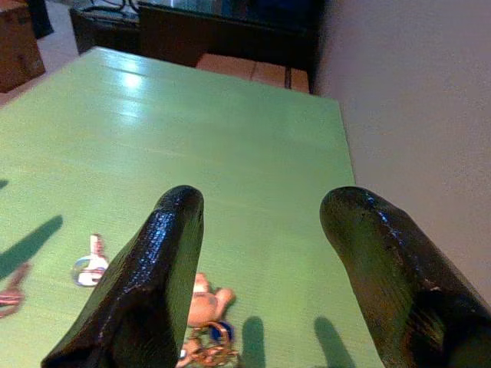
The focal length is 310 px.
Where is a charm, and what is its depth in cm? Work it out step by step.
Position in the image: (89, 268)
Edges: (80, 285), (103, 244)
Span in pixels = √((103 − 80)² + (285 − 244)²) = 47 px
Real span ≈ 3.8 cm
Distance from the camera = focal length × real span ÷ span in pixels = 310 × 3.8 ÷ 47 = 25.1 cm
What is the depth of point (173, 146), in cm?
38.4
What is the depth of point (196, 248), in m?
0.089
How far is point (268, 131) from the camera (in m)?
0.440
